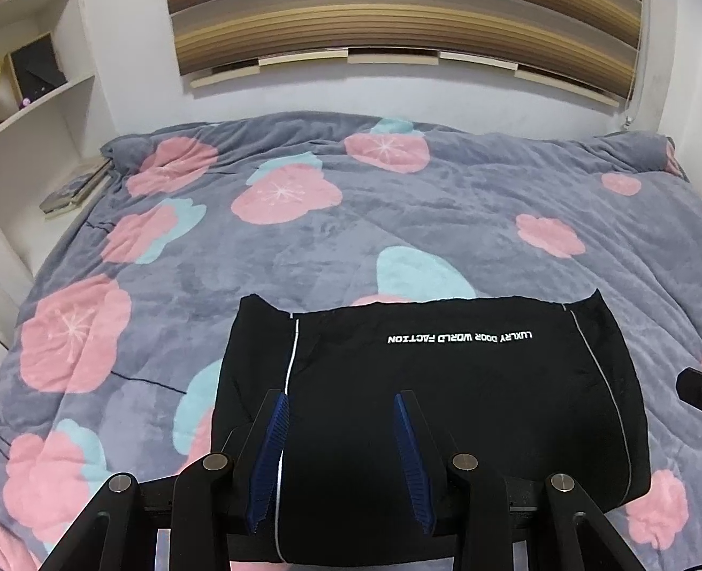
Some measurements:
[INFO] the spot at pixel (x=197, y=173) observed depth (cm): 79.3
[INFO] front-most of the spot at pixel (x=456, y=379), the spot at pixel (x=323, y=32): spot at pixel (x=456, y=379)
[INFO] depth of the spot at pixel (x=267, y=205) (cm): 66.1
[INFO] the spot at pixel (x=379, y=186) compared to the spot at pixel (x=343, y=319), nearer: spot at pixel (x=343, y=319)
